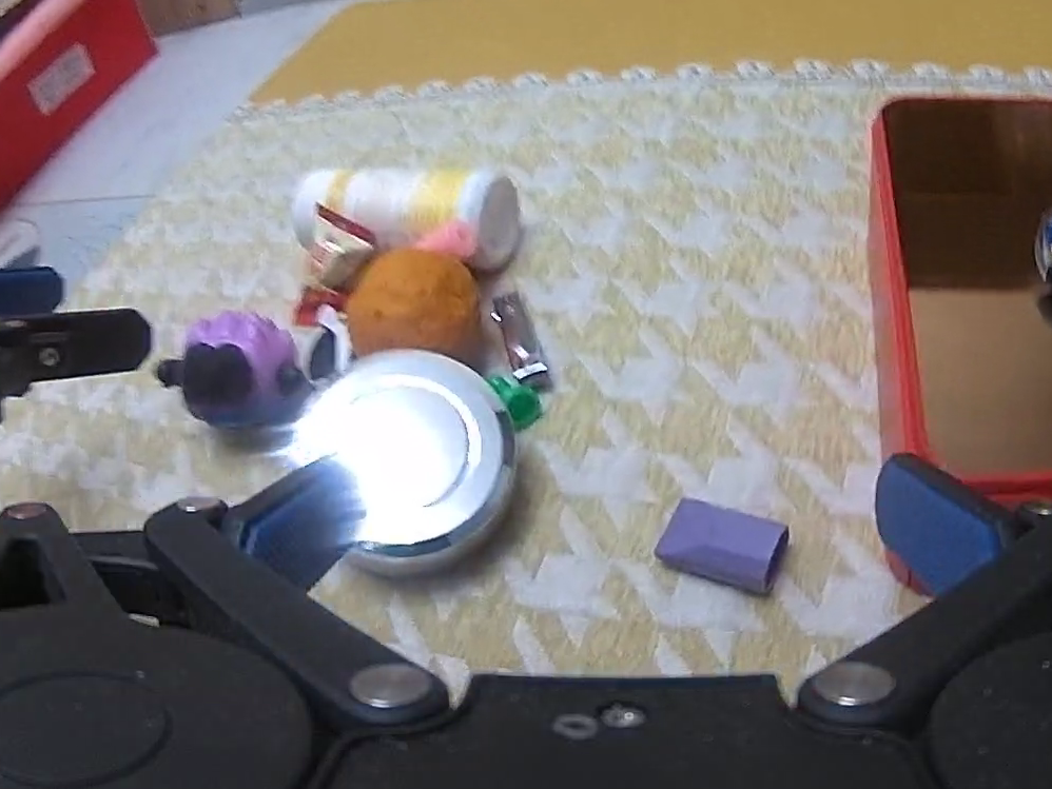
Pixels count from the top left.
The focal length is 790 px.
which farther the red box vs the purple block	The red box.
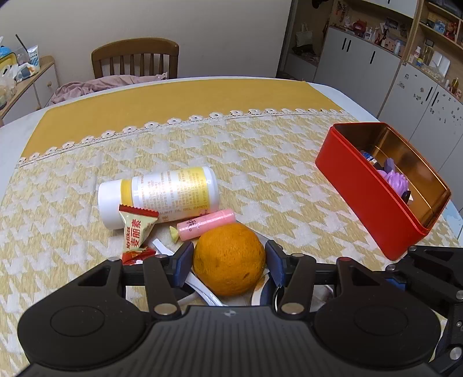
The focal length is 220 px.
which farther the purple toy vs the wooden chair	The wooden chair.
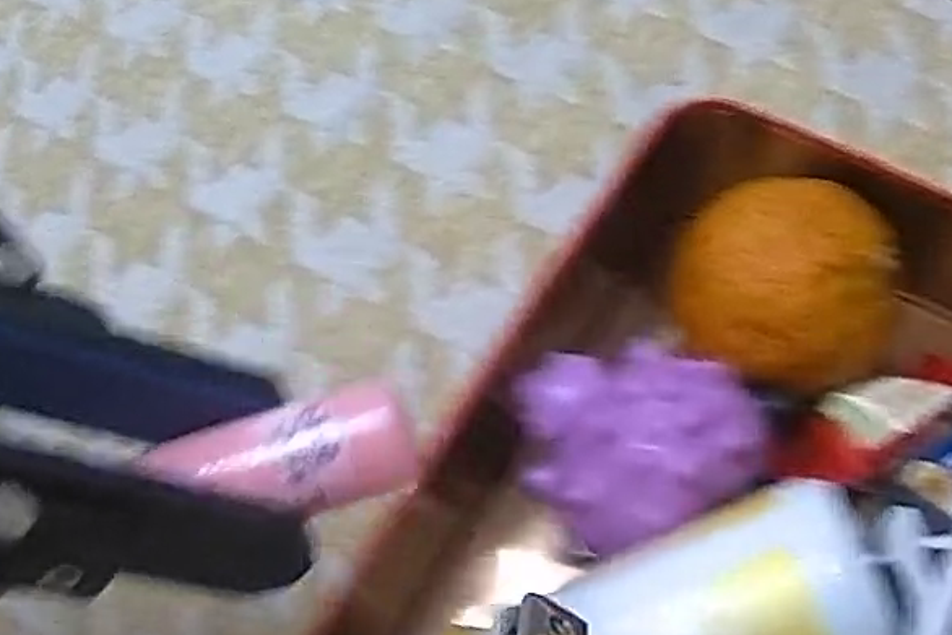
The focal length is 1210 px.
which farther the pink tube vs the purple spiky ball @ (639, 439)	The purple spiky ball.
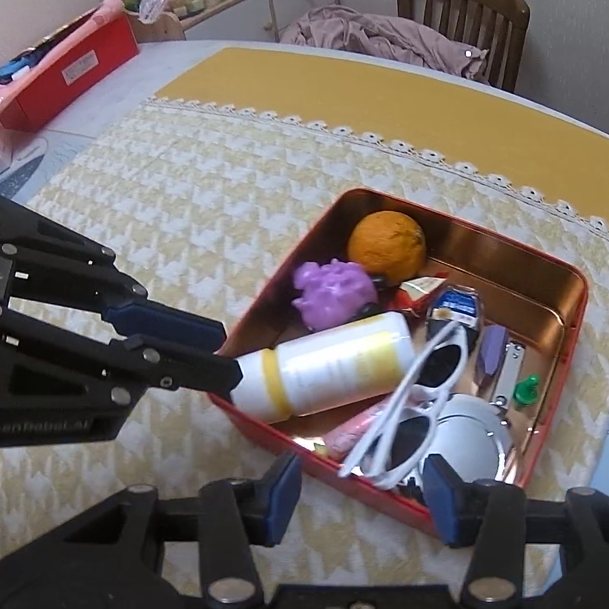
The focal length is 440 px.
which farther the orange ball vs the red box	The red box.
